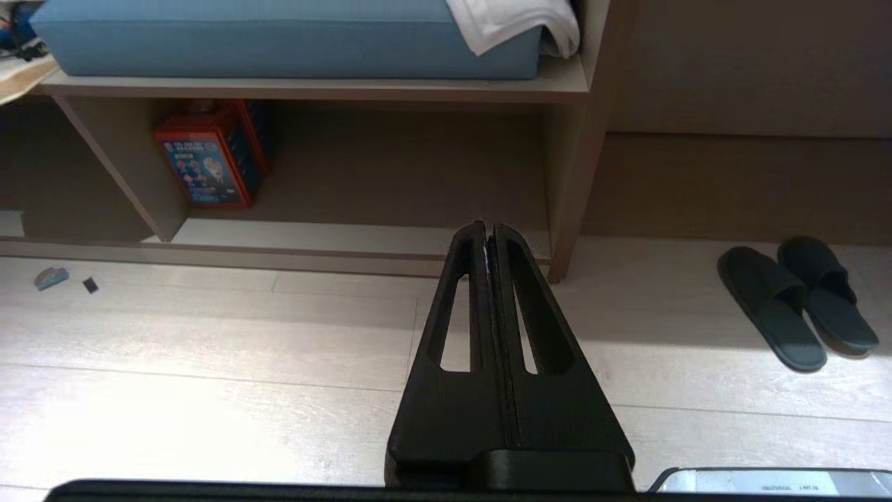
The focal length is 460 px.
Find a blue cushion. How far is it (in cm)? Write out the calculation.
Location: (298, 39)
Edge pixels: (43, 39), (539, 39)
Size in the image = 539 - 43 = 496 px
Actual size ~ 69.0 cm
Depth = focal length * actual size / size in the image = 460 * 69.0 / 496 = 64.0 cm
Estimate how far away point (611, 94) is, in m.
0.615
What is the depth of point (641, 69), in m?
1.101
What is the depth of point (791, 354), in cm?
80.0
